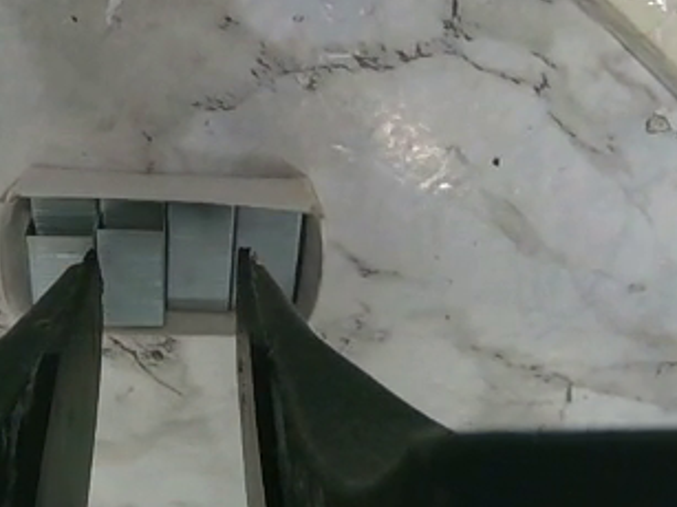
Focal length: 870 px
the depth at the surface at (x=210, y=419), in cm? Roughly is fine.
It's 20 cm away.
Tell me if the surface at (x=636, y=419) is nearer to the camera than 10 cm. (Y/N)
N
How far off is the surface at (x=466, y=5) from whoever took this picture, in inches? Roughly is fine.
The depth is 6 in.
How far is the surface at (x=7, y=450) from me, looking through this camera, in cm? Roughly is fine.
It's roughly 7 cm from the lens.
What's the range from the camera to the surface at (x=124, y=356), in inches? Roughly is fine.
Around 7 in.
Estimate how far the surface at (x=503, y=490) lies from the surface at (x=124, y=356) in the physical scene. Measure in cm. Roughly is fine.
16 cm
